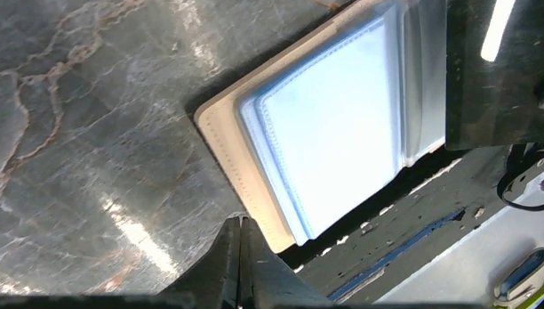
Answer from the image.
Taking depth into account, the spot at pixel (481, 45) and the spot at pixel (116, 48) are 12.0 centimeters apart.
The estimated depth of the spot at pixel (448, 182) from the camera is 26.6 centimeters.
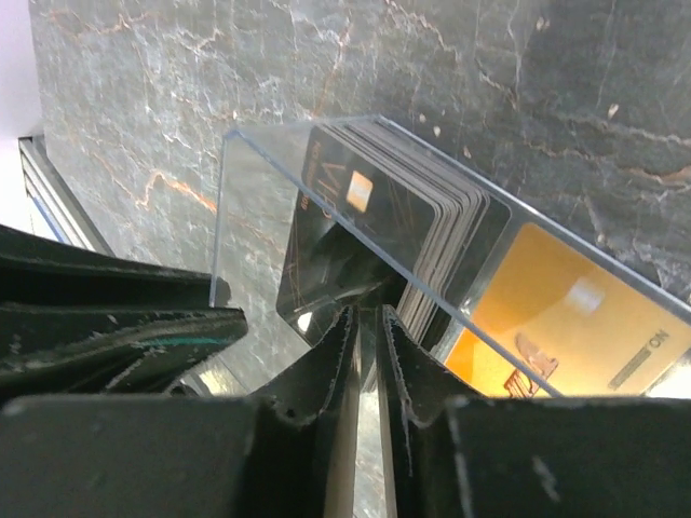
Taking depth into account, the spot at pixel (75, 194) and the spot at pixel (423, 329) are 43.4 centimeters apart.
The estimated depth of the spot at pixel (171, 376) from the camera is 15.8 centimeters.
